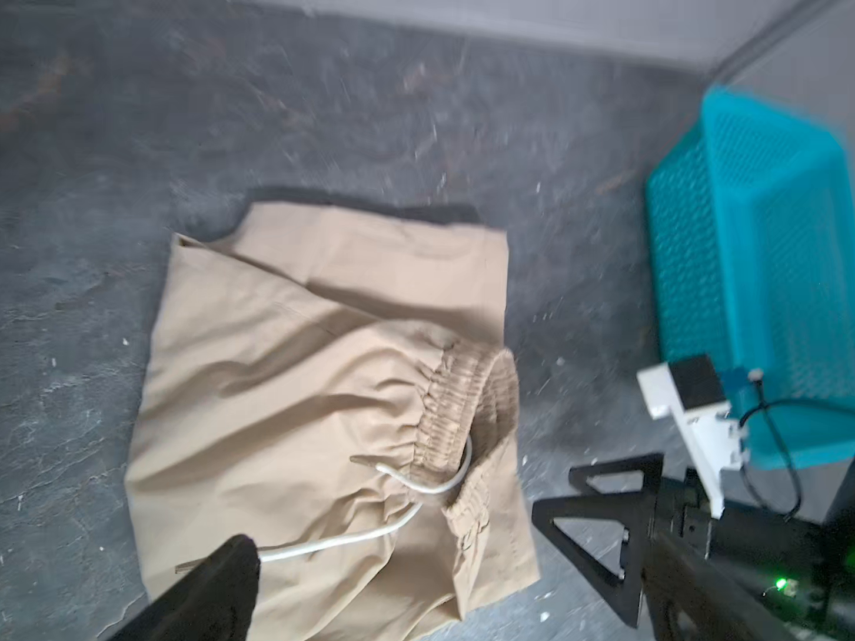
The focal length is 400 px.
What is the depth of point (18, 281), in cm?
25.4
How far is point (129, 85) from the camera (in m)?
0.290
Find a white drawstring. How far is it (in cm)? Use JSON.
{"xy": [305, 550], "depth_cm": 26.9}
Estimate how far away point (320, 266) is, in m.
0.320
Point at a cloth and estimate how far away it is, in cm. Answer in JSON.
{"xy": [328, 351], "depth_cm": 28.9}
